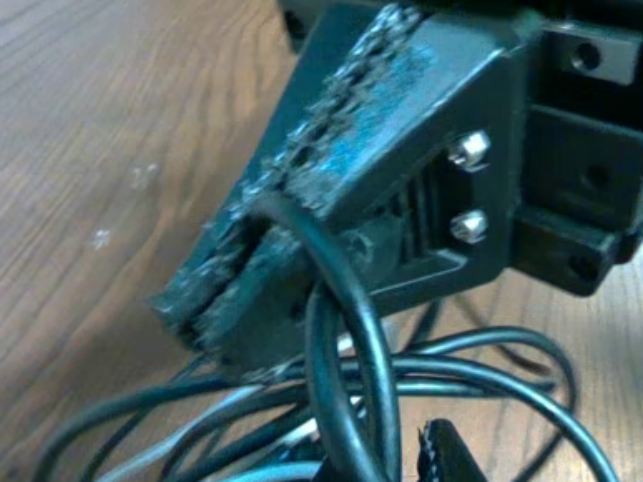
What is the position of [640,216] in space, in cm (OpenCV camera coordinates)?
(7.4, -0.6, 11.5)

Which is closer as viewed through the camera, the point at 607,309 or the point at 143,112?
the point at 607,309

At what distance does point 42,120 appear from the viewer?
47.4 centimetres

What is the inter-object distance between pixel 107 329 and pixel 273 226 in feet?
0.944

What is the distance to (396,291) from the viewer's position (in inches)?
4.66

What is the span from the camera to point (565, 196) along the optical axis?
0.120 meters

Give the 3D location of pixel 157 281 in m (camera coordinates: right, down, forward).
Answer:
(-0.106, 0.027, 0.377)

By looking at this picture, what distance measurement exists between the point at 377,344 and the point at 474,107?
0.050m

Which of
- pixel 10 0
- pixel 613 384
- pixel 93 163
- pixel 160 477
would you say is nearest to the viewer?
pixel 160 477

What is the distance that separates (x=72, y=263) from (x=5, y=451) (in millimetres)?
123

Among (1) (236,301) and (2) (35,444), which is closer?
(1) (236,301)

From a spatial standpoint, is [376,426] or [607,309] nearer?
[376,426]

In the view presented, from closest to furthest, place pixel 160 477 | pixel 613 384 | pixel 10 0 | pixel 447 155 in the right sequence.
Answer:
pixel 447 155 < pixel 160 477 < pixel 613 384 < pixel 10 0

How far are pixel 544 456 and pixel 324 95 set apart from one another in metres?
0.277

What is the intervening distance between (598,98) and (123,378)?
1.003ft

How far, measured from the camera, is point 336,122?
10.6 cm

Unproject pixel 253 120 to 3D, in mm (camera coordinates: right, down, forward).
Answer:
(-56, -103, 480)

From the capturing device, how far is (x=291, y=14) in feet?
0.470

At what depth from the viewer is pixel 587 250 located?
118mm

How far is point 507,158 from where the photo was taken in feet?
0.366

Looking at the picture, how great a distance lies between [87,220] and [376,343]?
0.370 m

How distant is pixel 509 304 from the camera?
36.4cm

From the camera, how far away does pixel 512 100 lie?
10.4cm
